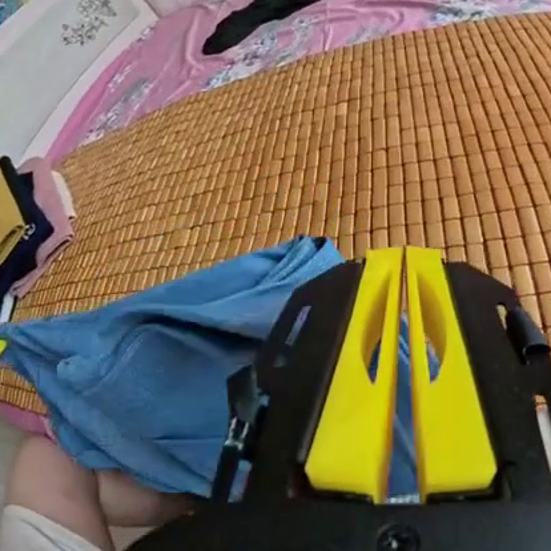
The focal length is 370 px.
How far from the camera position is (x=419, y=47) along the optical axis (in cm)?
64.7

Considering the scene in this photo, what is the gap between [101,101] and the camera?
140.9cm

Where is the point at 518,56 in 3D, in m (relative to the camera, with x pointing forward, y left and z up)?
(0.507, -0.417, 0.409)

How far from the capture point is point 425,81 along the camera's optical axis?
1.913 ft

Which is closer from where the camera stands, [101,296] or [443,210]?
[443,210]

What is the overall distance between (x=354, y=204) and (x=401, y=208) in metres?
0.073

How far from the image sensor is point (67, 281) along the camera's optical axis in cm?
82.2

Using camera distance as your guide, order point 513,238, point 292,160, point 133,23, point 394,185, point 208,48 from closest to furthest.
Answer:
1. point 513,238
2. point 394,185
3. point 292,160
4. point 208,48
5. point 133,23

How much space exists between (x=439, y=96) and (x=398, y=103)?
0.244 ft

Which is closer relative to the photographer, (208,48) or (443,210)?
(443,210)

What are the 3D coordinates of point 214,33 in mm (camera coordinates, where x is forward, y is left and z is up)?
(1118, 252, 781)

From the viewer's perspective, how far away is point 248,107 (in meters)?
0.808

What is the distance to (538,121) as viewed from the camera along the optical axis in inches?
16.77

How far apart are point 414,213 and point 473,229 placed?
8.3cm

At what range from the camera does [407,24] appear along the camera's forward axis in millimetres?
714

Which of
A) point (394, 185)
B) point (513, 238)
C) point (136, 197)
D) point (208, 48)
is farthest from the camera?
point (208, 48)

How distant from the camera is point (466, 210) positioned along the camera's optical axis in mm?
423

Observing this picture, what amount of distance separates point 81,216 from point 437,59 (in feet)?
3.006

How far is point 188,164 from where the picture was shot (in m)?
0.796

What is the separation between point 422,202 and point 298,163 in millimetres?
245

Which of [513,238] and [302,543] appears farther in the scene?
[513,238]

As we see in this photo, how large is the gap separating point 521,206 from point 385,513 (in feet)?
1.487

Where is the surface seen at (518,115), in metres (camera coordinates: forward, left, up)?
(0.450, -0.356, 0.249)
